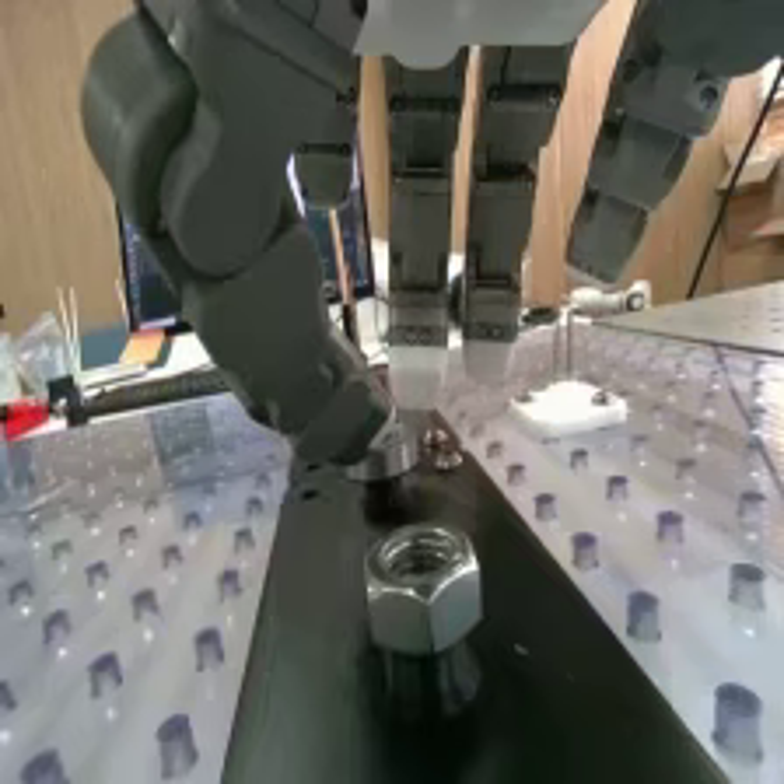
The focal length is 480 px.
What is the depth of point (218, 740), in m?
0.090
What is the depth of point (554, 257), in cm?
258.2
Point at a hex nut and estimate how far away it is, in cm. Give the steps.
Position in the image: (421, 582)
Endpoints: (370, 595), (478, 586)
Span in pixels = √((478 − 370)² + (595 − 586)²) = 108 px
Real span ≈ 1.8 cm
Depth = focal length × real span / span in pixels = 480 × 1.8 / 108 = 8.0 cm
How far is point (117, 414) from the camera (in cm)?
83.4
